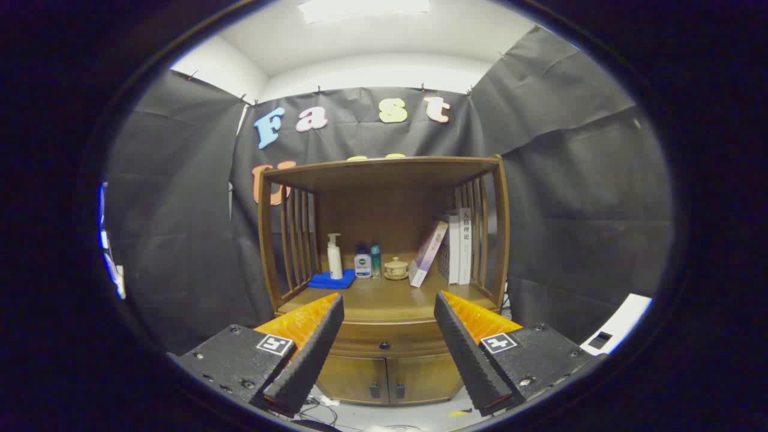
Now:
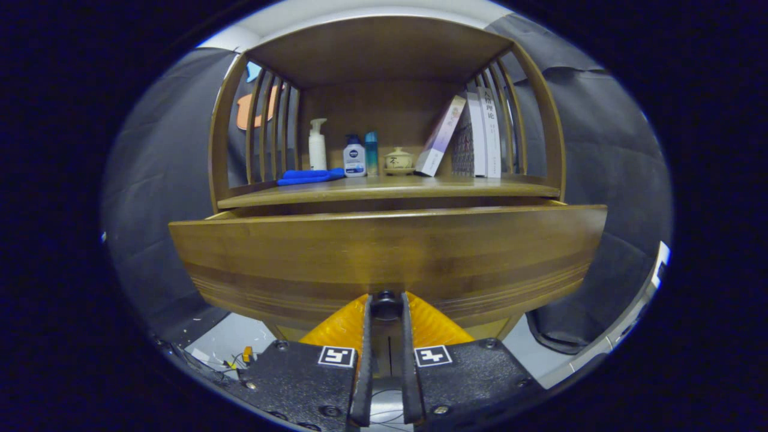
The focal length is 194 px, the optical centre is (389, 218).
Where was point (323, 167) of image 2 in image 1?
[339, 272]
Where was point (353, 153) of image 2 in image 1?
[361, 261]
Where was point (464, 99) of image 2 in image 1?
[446, 224]
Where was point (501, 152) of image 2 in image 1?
[471, 264]
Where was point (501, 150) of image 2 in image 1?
[471, 263]
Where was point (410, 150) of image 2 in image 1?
[404, 257]
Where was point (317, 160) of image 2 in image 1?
[335, 267]
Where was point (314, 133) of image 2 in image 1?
[331, 245]
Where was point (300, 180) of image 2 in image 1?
[325, 286]
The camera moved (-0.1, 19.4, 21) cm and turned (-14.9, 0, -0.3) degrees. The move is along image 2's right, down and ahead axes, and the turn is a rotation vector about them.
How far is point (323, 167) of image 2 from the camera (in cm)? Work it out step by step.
In image 1: (339, 272)
Lens distortion: too large to triangulate
Estimated depth ~ 47.5 cm
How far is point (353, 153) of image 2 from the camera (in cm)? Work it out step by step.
In image 1: (361, 261)
Lens distortion: too large to triangulate
Estimated depth ~ 49.9 cm
